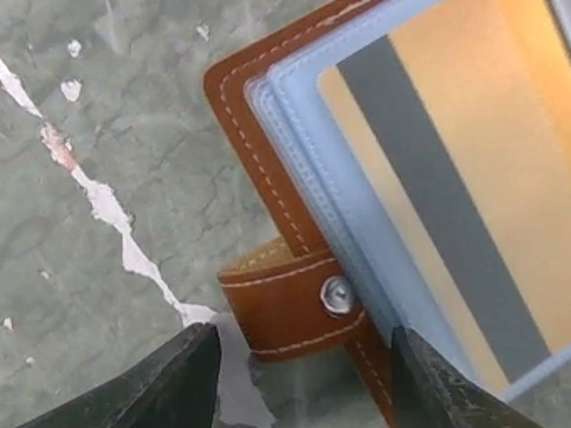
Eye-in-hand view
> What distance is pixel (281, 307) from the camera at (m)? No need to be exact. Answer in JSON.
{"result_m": 0.14}
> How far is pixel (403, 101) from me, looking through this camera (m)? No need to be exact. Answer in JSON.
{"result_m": 0.14}
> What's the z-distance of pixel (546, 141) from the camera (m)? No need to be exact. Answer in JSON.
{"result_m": 0.15}
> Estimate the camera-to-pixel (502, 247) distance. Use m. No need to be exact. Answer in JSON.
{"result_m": 0.15}
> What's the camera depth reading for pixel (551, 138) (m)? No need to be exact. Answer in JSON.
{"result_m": 0.15}
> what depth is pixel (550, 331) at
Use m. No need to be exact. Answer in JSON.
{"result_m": 0.15}
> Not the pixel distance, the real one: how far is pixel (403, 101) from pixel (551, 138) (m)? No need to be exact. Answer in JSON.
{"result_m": 0.04}
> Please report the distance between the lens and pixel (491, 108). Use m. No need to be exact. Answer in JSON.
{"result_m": 0.14}
